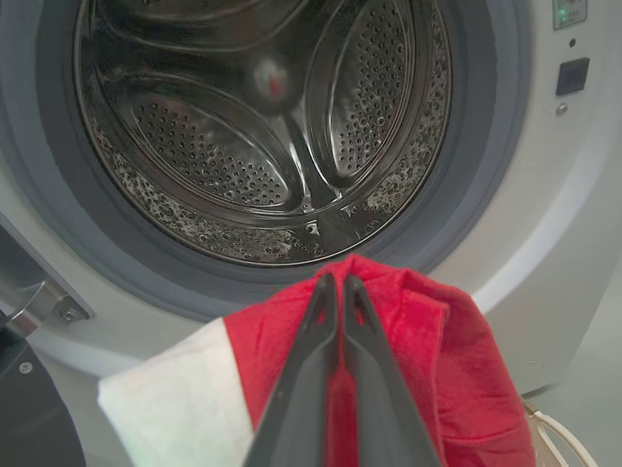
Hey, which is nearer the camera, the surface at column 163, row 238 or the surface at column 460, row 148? surface at column 460, row 148
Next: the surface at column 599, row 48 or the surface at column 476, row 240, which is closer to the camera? surface at column 599, row 48
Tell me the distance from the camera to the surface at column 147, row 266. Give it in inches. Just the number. 9.5
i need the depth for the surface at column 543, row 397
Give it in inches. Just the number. 19.3
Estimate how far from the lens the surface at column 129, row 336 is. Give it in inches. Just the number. 10.7
